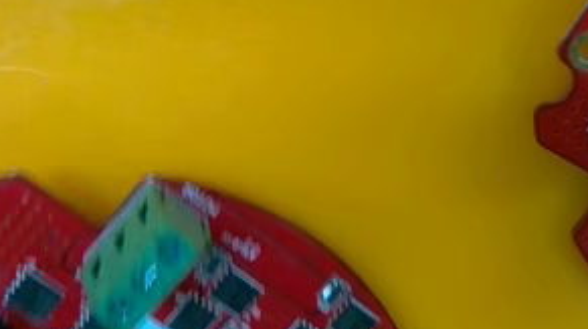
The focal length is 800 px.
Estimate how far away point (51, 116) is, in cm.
11.4
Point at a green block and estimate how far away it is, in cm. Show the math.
Location: (152, 243)
Endpoints: (91, 316), (185, 205)
Span in the image = sqrt((185 - 91)^2 + (316 - 205)^2) = 145 px
True span ≈ 2.1 cm
Distance from the camera = focal length * true span / span in the image = 800 * 2.1 / 145 = 11.6 cm
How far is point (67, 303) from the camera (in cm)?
11.8
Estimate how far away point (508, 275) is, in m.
0.123
